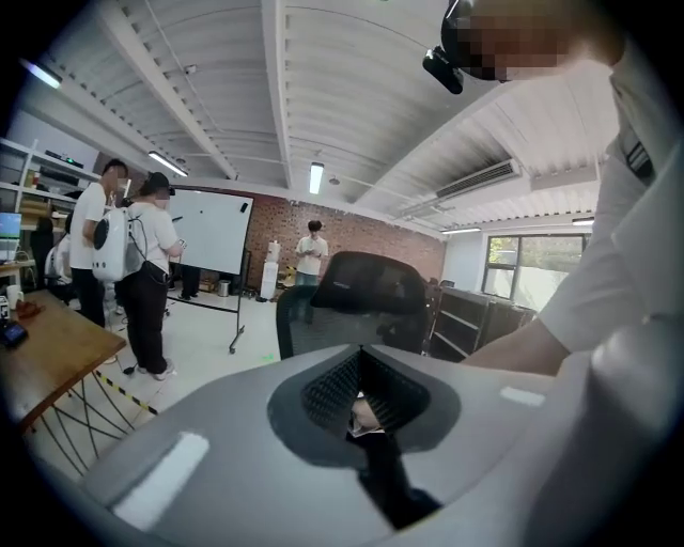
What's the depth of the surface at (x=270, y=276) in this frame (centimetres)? 318.6 centimetres
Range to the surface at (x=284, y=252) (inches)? 133.2 inches
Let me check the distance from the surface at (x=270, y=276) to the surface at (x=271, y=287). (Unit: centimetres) 24.8 centimetres
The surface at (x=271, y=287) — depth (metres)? 3.180 metres
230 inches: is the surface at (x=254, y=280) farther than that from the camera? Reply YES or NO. NO
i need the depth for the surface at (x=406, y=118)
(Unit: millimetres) 1470 millimetres
